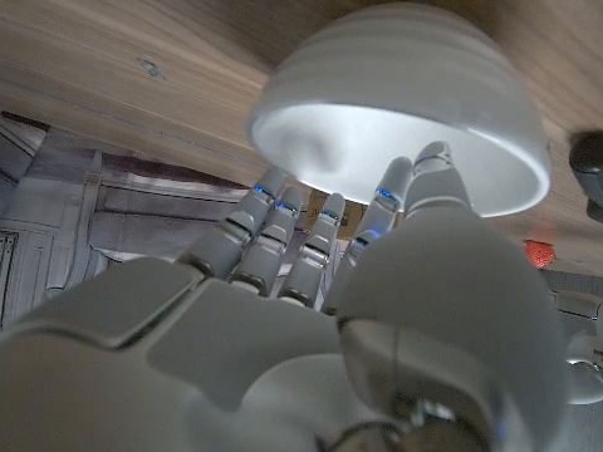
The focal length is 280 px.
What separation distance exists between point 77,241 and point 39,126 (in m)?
0.23

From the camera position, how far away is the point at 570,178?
20.7 cm

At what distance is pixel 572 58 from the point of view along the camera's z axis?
111mm

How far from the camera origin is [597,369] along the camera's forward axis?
0.31 meters

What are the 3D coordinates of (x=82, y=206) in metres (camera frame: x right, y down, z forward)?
(-0.468, -0.037, 0.679)

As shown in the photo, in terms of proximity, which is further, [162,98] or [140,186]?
[140,186]

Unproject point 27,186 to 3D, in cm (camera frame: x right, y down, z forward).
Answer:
(-55.7, -7.4, 66.1)

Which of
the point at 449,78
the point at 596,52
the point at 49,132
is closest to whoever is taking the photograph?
the point at 449,78

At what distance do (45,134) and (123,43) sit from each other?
609 mm

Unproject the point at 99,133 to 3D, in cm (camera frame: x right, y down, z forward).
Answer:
(-37.8, -16.2, 59.6)

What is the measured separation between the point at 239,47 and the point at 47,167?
693mm

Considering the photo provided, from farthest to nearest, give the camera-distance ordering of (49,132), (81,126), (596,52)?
(49,132) → (81,126) → (596,52)

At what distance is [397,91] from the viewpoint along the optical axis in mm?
83

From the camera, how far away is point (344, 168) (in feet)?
0.65

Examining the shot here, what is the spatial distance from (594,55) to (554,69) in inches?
0.57

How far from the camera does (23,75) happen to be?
38.5 cm

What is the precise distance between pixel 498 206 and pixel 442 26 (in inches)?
3.51

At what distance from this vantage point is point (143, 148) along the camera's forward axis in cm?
63.0

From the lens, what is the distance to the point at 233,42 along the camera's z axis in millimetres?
184

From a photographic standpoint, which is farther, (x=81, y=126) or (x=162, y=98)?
(x=81, y=126)

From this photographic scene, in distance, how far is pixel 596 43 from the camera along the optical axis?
10.2 centimetres

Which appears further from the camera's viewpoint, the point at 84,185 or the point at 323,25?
the point at 84,185

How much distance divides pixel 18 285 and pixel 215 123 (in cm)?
58.6
